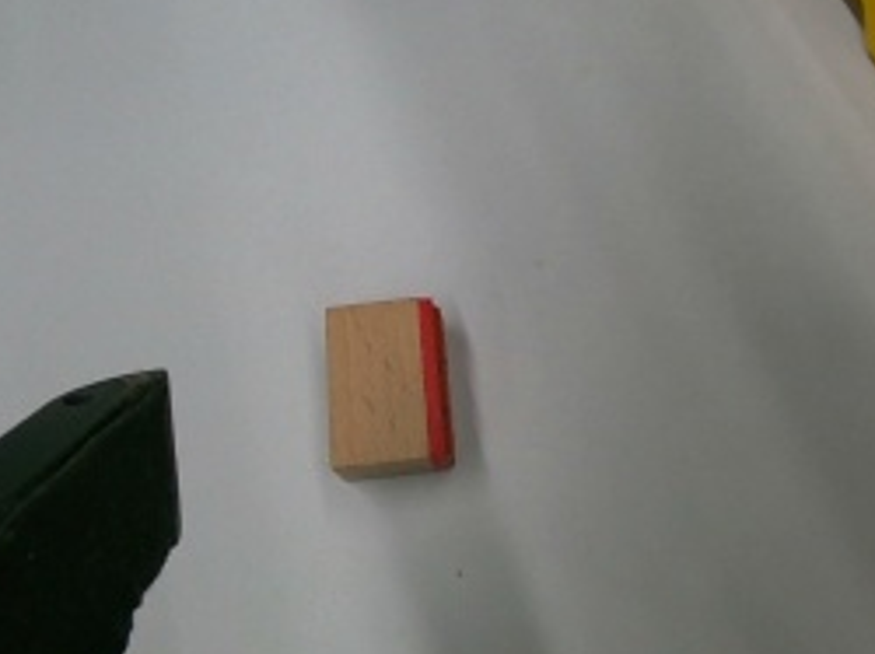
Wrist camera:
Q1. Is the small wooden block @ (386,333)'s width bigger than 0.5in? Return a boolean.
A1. true

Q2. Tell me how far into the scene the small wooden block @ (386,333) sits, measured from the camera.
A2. Measured from the camera, the small wooden block @ (386,333) is 16.2cm away.

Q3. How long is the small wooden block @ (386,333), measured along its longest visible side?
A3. Judging from the image, the small wooden block @ (386,333) is about 3.7cm long.

